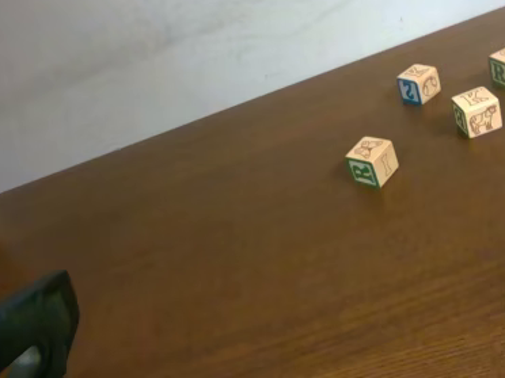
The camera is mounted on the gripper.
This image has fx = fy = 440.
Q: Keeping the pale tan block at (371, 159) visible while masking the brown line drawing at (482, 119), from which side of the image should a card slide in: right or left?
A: right
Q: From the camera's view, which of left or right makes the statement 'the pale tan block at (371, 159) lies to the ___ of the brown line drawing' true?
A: left
